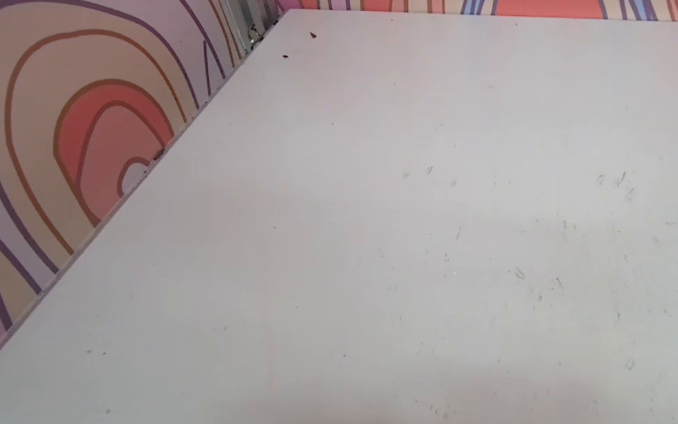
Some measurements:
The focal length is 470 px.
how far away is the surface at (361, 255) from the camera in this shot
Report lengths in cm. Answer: 23.3 cm
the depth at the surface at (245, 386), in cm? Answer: 19.9 cm
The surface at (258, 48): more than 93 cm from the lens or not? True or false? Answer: false
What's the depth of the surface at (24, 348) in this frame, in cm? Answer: 24.2 cm
